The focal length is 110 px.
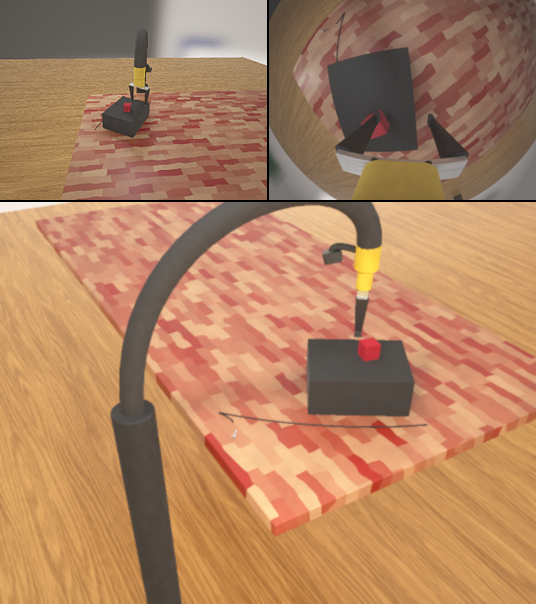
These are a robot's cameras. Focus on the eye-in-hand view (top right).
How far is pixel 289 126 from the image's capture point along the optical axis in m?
1.326

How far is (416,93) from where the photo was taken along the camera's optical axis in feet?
0.891

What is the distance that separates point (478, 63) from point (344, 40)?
0.392 metres

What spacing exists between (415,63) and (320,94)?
317mm

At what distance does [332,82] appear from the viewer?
0.182 meters

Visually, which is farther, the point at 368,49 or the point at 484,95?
the point at 484,95

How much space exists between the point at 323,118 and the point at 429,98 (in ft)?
1.175

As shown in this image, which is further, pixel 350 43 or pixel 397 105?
pixel 350 43

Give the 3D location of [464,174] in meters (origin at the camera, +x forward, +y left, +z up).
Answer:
(1.446, -1.208, -1.446)

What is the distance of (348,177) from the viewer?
154.3 centimetres

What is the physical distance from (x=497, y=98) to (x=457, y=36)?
253 millimetres

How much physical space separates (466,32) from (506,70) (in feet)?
0.677

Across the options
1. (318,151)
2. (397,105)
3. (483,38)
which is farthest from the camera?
(318,151)

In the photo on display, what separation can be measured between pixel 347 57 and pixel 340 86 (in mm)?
117

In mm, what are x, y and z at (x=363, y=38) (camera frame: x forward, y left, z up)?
(238, 105, 164)

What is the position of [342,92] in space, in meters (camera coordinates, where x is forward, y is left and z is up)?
(0.186, 0.120, 0.015)

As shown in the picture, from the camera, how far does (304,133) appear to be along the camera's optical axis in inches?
52.11

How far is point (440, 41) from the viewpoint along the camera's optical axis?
235 millimetres

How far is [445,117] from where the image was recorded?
286 mm

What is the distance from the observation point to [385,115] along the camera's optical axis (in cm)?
19.6

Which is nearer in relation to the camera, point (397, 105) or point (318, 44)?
point (397, 105)

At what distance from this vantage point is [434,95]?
0.271 meters

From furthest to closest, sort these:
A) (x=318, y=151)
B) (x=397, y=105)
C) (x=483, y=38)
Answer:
(x=318, y=151)
(x=483, y=38)
(x=397, y=105)
